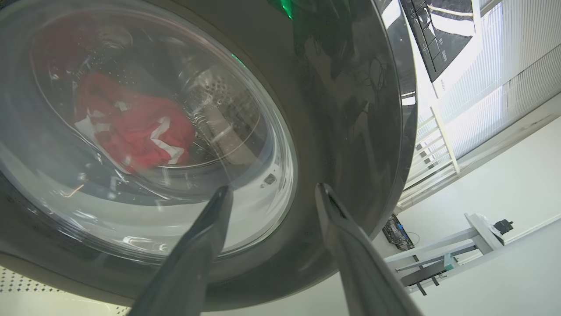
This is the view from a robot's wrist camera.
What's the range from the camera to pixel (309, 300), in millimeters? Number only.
878

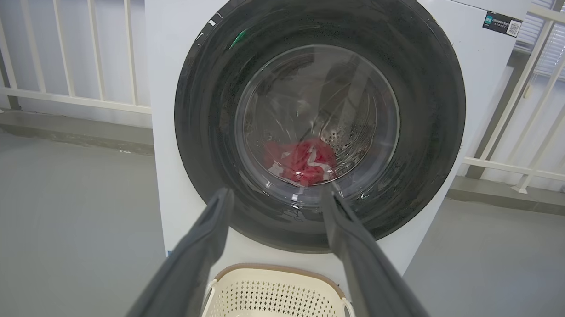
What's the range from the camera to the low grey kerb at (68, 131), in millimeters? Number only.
1010

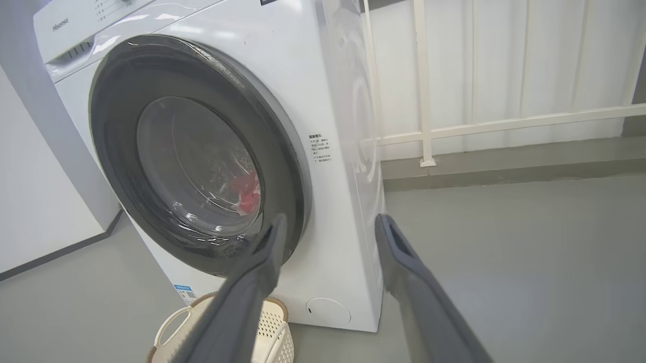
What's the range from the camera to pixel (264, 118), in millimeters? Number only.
343

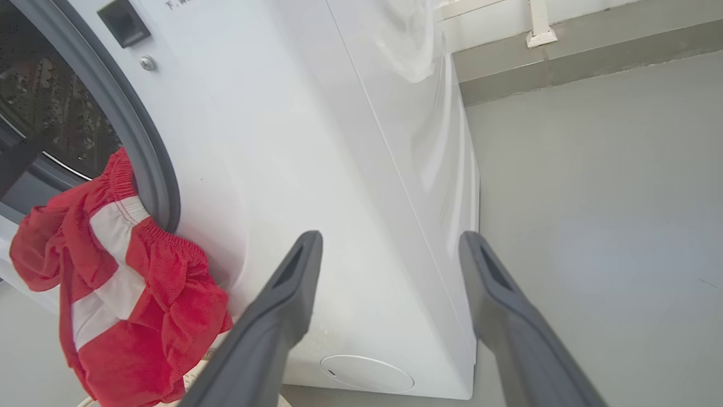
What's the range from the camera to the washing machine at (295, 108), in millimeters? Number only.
162

